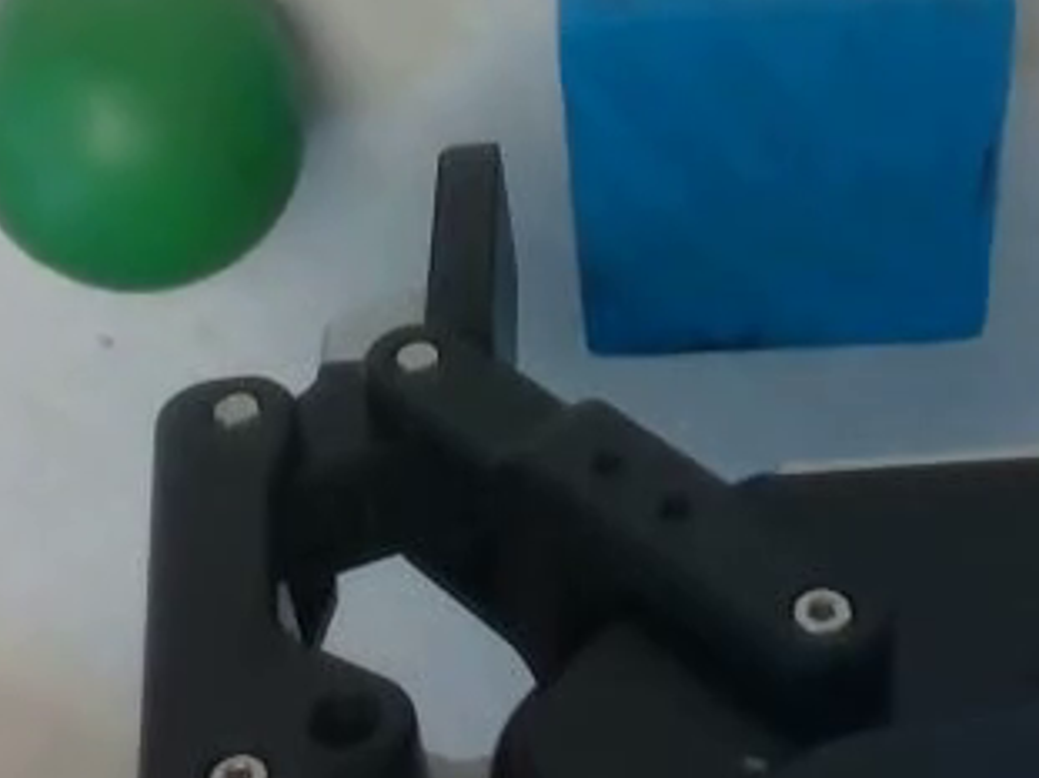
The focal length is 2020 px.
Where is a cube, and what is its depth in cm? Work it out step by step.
Pixel: (783, 61)
Edge pixels: (563, 79), (1010, 58)
Apparent size = sqrt((1010 - 563)^2 + (79 - 58)^2) = 447 px
Real size ≈ 4.8 cm
Distance from the camera = focal length * real size / apparent size = 2020 * 4.8 / 447 = 21.7 cm
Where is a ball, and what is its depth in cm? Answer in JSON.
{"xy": [131, 108], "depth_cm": 23.7}
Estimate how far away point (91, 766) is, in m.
0.386
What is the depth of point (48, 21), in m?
0.238
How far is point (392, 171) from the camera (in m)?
0.291
